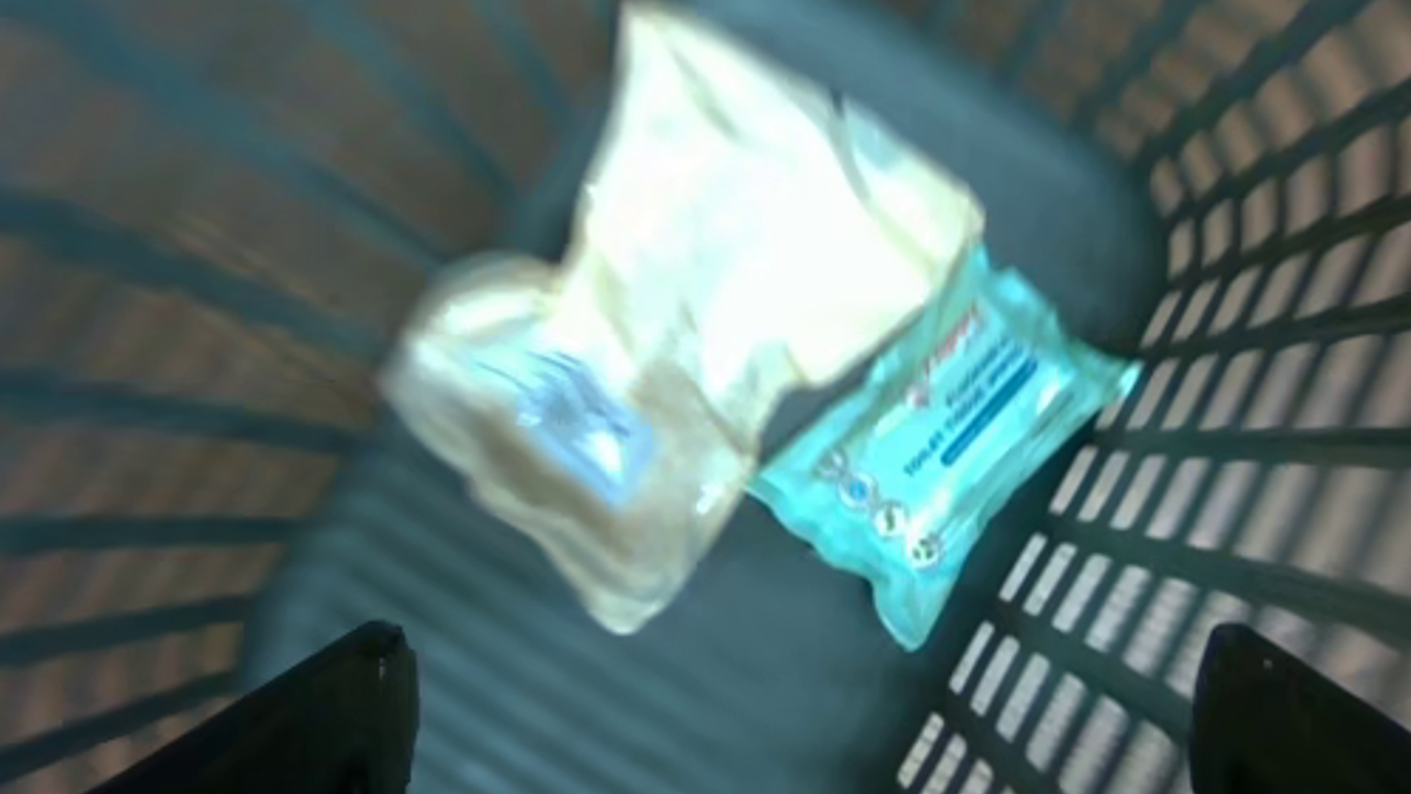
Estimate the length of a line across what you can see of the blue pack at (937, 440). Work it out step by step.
True span ≈ 12.6 cm
Edges: (834, 567), (1047, 306)
Span in pixels = sqrt((1047 - 834)^2 + (567 - 306)^2) = 337 px
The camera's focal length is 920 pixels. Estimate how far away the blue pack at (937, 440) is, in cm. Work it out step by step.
Distance = focal length * true span / span in pixels = 920 * 12.6 / 337 = 34.4 cm
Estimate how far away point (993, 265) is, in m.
0.361
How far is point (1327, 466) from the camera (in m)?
0.205
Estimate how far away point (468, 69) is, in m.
0.290
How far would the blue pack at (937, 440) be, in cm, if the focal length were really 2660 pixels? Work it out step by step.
Distance = focal length * true span / span in pixels = 2660 * 12.6 / 337 = 99.5 cm
